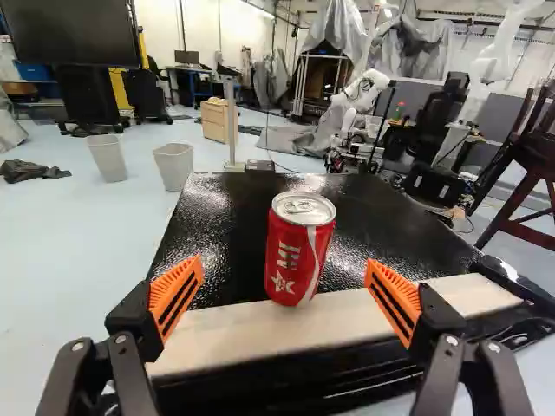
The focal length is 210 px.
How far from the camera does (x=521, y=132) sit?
64.10 inches

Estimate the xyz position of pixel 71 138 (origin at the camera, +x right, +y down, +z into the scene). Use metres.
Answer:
(-3.143, -1.148, 2.968)

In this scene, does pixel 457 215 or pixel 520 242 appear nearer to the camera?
pixel 457 215

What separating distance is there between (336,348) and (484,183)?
2554mm

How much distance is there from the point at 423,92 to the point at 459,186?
6.947 feet

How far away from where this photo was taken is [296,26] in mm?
6472

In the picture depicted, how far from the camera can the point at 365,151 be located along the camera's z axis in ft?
7.148

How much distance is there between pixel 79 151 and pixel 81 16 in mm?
1606

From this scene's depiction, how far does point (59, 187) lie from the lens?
1.848m

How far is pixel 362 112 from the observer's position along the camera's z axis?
229.1 cm

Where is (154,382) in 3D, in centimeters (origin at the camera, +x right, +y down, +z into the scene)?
(-10.2, 13.0, 15.8)

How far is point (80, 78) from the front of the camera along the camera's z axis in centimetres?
278.9

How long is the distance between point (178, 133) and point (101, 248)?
3019 millimetres

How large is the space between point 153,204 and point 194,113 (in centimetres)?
454.7

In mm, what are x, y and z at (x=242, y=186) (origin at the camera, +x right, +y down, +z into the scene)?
(-91, -62, 439)

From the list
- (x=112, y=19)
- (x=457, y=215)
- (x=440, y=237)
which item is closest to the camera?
(x=440, y=237)

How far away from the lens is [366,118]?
231.7 cm

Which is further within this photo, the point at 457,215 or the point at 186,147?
the point at 186,147

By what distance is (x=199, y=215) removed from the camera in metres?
0.346

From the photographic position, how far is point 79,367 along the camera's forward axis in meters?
0.088

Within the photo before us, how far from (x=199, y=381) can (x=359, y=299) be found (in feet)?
0.549

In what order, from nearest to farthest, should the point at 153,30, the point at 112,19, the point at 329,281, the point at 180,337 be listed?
the point at 180,337 → the point at 329,281 → the point at 112,19 → the point at 153,30

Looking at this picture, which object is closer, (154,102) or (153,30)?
(154,102)
